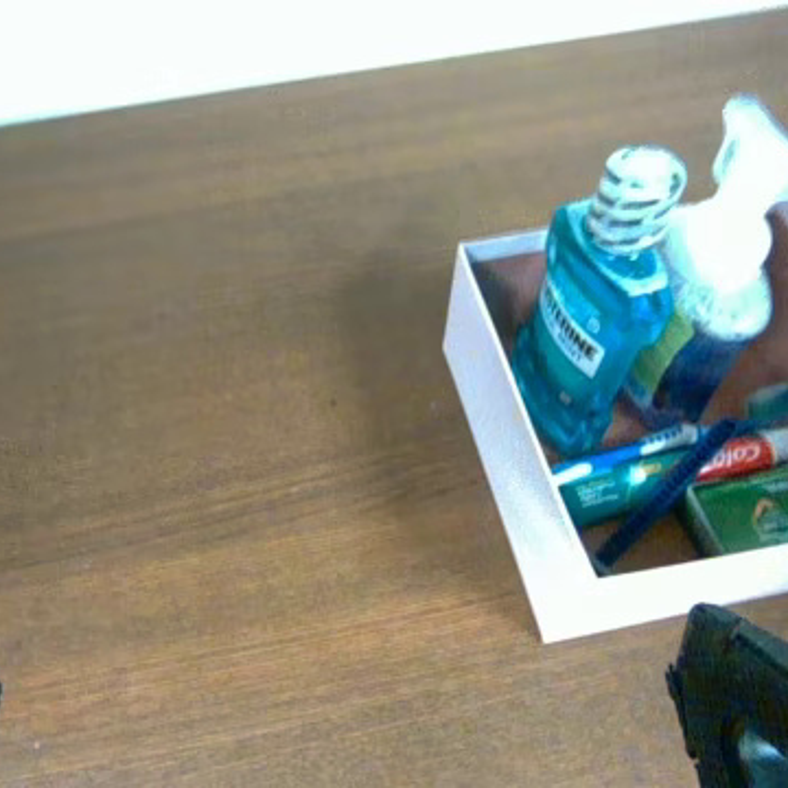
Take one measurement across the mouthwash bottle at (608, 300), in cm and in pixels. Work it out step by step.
True size ≈ 6.1 cm
Edges: (543, 282), (667, 318)
Size in pixels = √((667 - 543)² + (318 - 282)²) = 129 px
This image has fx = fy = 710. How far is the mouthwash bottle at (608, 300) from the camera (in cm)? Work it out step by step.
Distance = focal length × true size / size in pixels = 710 × 6.1 / 129 = 33.6 cm
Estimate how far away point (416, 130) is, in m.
0.59
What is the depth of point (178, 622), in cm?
36.6
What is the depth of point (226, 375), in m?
0.45
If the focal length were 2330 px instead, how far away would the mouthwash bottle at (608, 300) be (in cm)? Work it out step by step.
Distance = focal length × true size / size in pixels = 2330 × 6.1 / 129 = 110.2 cm
